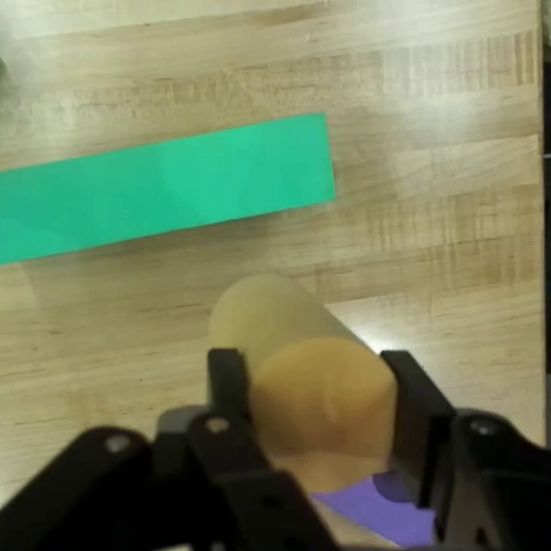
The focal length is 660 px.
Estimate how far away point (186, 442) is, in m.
0.124
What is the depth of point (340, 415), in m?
0.150
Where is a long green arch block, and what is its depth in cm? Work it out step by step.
Location: (150, 190)
Endpoints: (141, 145), (158, 233)
Size in the image = sqrt((158 - 141)^2 + (233 - 145)^2) = 90 px
Physical size ≈ 3.6 cm
Depth = focal length * physical size / size in the image = 660 * 3.6 / 90 = 26.4 cm
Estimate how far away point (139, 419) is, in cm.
36.8
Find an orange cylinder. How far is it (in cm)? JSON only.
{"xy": [324, 417], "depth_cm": 15.0}
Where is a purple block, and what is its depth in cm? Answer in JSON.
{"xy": [383, 516], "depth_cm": 35.3}
